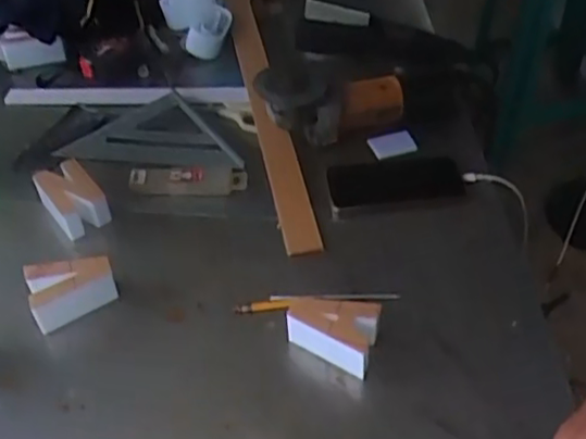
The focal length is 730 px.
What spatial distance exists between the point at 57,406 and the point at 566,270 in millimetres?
1352

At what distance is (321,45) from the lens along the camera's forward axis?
3.763 feet

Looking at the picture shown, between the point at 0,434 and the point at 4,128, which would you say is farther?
the point at 4,128

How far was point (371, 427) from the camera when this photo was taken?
2.164 ft

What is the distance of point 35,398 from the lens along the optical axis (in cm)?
71.4

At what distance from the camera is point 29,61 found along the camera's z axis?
118.6cm

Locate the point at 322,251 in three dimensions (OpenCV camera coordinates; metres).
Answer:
(0.034, 0.037, 0.841)

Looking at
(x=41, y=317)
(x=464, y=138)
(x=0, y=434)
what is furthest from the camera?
(x=464, y=138)

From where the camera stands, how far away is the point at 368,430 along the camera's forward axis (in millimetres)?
657

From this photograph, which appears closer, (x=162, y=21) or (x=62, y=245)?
(x=62, y=245)

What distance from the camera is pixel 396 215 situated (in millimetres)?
860

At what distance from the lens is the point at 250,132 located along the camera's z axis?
3.315 feet

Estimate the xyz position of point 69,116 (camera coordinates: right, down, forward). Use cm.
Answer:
(-33.1, -15.2, 108.6)

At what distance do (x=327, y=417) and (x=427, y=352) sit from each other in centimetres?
13.0

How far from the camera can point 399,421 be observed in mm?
665

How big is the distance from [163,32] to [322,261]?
624 mm

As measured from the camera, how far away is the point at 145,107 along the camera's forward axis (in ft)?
3.417

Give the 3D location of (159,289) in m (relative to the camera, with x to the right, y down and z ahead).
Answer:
(-0.149, 0.078, 0.815)

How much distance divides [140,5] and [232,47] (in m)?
0.245

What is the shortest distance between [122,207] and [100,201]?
0.028m

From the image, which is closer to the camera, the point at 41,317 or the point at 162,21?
the point at 41,317

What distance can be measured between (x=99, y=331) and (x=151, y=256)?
12.3cm

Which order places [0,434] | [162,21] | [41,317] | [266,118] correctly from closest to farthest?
[0,434]
[41,317]
[266,118]
[162,21]
